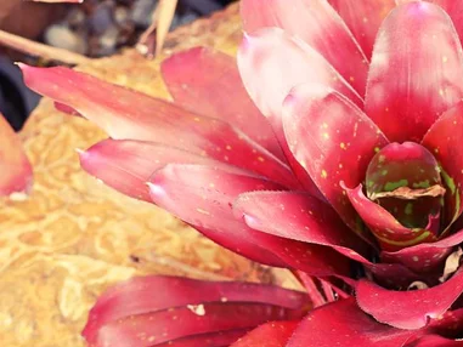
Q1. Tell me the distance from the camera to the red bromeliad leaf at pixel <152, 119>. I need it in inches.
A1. 26.6 inches

